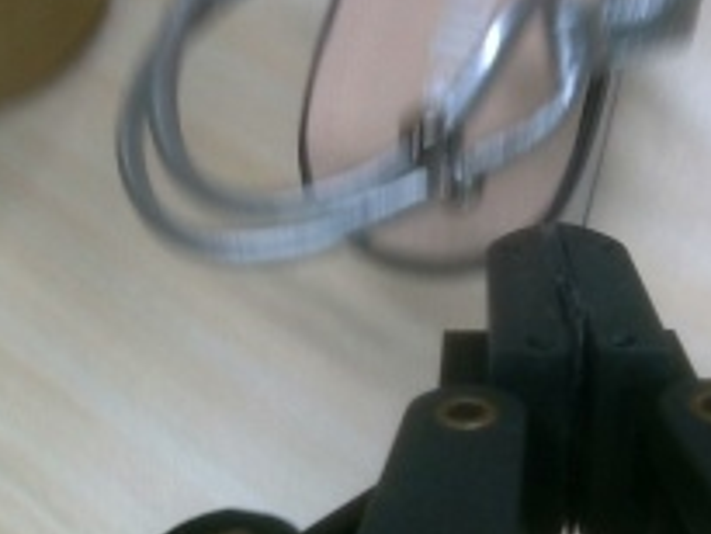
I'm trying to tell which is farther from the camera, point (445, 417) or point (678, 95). Point (678, 95)
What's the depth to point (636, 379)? 7cm
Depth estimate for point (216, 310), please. 20cm
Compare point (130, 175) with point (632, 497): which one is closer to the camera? Point (632, 497)
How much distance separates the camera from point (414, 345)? 19cm
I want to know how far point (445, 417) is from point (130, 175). 16cm
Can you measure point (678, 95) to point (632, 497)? 12cm
